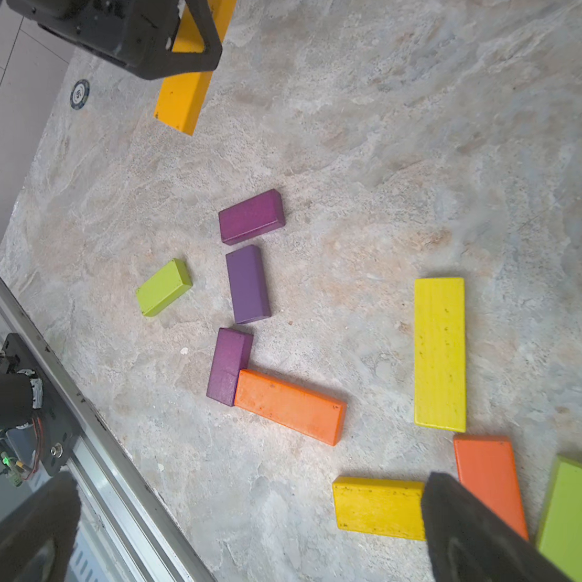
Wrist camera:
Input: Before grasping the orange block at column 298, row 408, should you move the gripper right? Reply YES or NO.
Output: YES
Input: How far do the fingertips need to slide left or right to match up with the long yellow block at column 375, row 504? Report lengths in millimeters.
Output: 84 mm to the right
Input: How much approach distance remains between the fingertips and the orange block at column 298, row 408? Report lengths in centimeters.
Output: About 14.4 cm
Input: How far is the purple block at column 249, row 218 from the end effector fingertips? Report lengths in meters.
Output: About 0.249 m
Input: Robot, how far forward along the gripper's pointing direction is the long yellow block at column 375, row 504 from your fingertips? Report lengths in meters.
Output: About 0.091 m
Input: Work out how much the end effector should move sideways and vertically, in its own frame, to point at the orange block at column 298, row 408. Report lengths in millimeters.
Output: 36 mm to the right / 114 mm down
